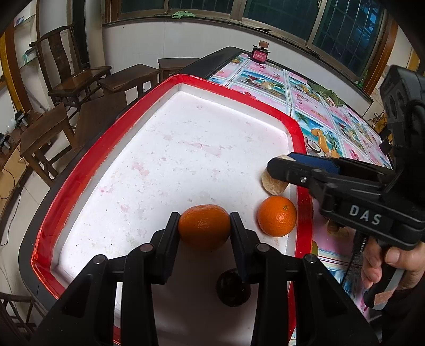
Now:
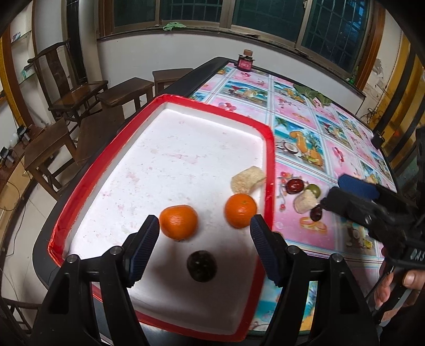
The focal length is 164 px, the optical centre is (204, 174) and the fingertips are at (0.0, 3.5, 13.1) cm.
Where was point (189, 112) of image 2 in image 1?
[207, 96]
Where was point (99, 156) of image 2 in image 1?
[98, 141]
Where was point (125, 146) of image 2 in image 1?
[131, 130]
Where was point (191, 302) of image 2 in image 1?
[214, 326]
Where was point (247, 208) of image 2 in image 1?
[288, 215]
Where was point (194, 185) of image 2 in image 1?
[219, 183]
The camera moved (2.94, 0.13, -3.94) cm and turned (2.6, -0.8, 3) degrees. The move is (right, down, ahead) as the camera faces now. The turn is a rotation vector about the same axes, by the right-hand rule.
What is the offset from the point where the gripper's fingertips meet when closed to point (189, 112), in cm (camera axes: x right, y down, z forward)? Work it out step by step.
In image 1: (207, 96)
Lens distortion: too large to triangulate
Depth by eye ≈ 28.1 cm
Right of the camera ≈ -2.7 cm
Down from the camera ≈ -11.2 cm
Offset = (right, down, depth) - fingertips = (-2.7, -11.2, 28.1) - (0.0, 3.5, 13.1) = (-2.7, -14.7, 15.0) cm
Would the fingertips close on that exact spot? no
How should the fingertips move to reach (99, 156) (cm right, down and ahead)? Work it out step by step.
In image 1: (98, 141)
Lens distortion: too large to triangulate
Depth by eye ≈ 16.7 cm
Right of the camera ≈ -12.6 cm
Down from the camera ≈ -2.1 cm
Offset = (right, down, depth) - fingertips = (-12.6, -2.1, 16.7) - (0.0, 3.5, 13.1) = (-12.6, -5.6, 3.6) cm
Would the fingertips close on that exact spot? no
